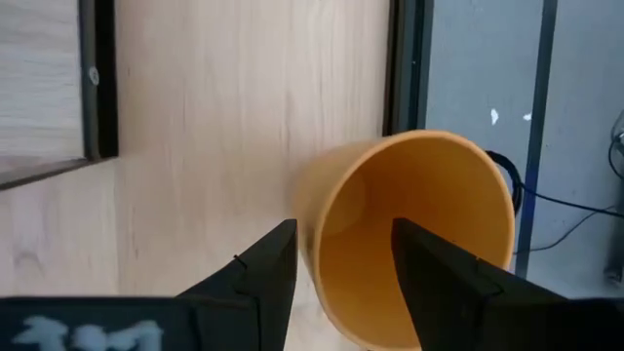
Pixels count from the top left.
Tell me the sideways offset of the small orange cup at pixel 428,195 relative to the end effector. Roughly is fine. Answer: Maybe 0.05 metres to the right.
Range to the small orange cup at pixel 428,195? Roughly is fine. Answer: Approximately 0.15 metres.
